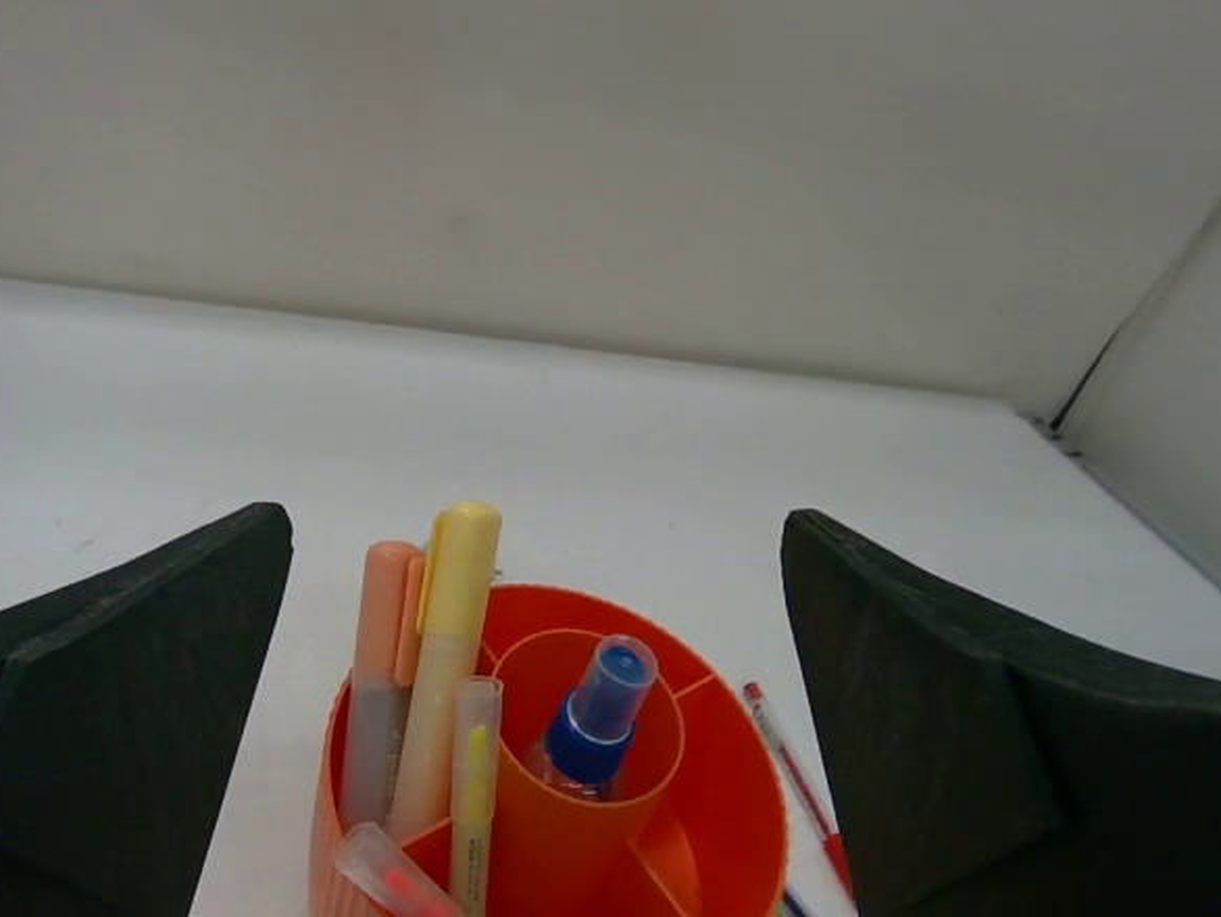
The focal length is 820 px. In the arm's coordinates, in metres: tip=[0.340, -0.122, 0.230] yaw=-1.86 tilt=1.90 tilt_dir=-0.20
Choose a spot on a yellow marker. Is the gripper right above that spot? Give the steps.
Yellow marker: pixel (482, 697)
Going straight down, the gripper lands at: (424, 866)
Gap right in the image ~ 0.006 m
Gap up in the image ~ 0.030 m
Image right, in the arm's axes = (cos(yaw), sin(yaw)) = (cos(-1.86), sin(-1.86)) = (-0.285, -0.958)
Image up, in the arm's axes = (-sin(yaw), cos(yaw)) = (0.958, -0.285)
Move = gap right * image right + gap up * image up = 0.006 * (-0.285, -0.958) + 0.030 * (0.958, -0.285) = (0.027, -0.014) m
Target = tip + move = (0.340, -0.122) + (0.027, -0.014) = (0.367, -0.136) m
Length of the move = sqrt(0.027**2 + (-0.014)**2) = 0.030 m
Lined up (within 0.02 m)? 0.030 >= 0.02, so no
